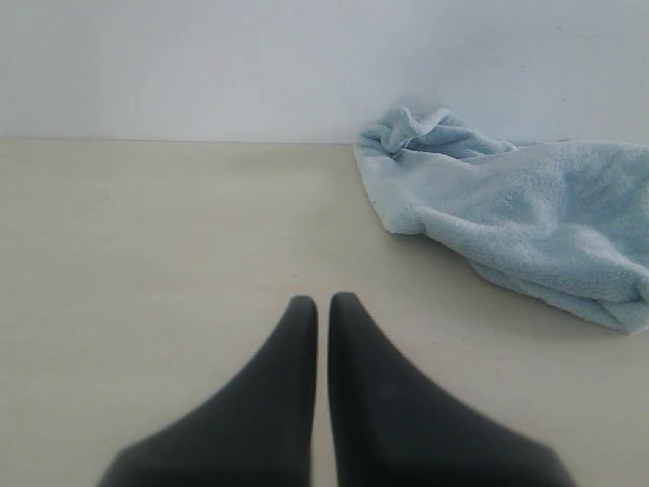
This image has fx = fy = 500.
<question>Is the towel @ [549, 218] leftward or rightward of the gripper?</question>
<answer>right</answer>
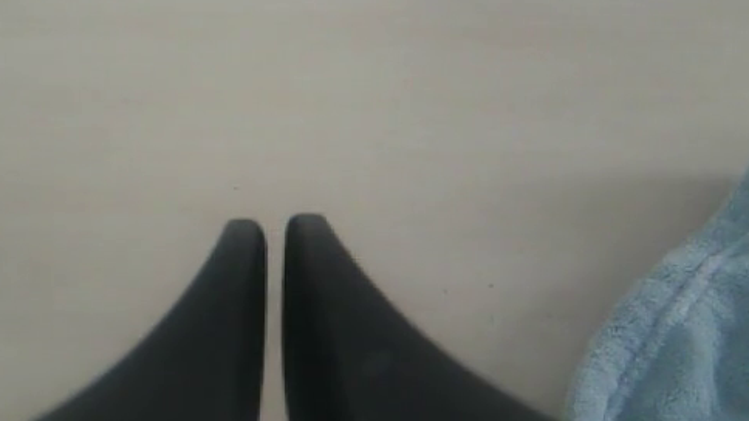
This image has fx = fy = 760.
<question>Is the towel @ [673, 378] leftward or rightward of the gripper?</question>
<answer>right</answer>
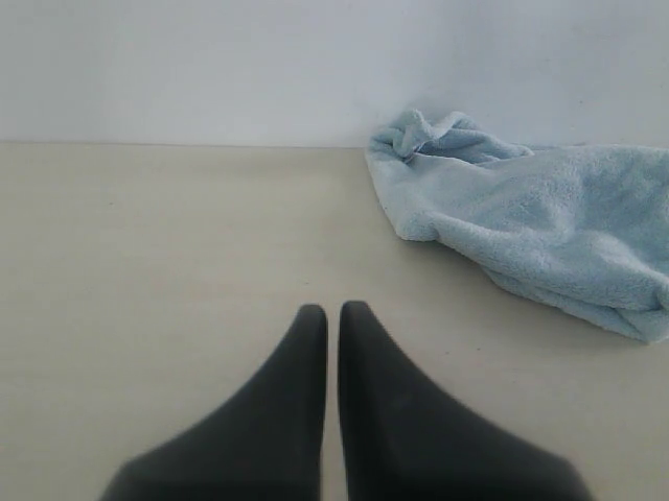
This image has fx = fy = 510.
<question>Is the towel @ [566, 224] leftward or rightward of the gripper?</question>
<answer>right</answer>
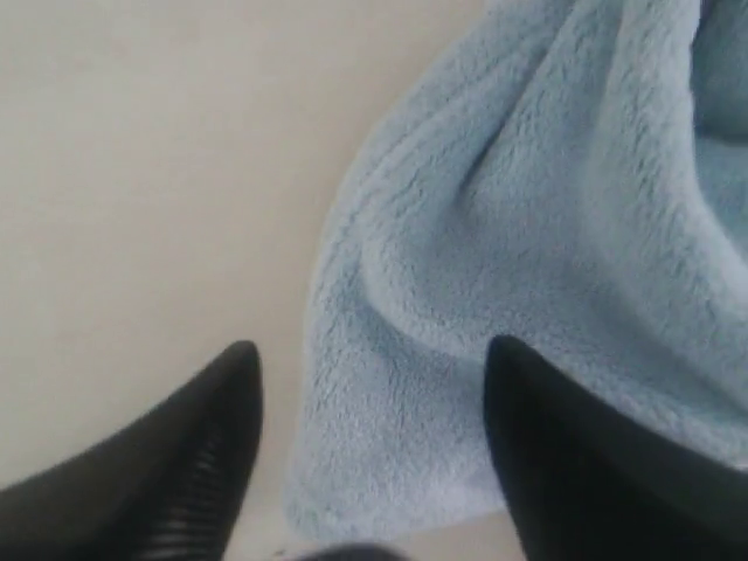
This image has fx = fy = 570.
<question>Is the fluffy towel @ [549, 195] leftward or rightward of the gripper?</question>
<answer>right</answer>
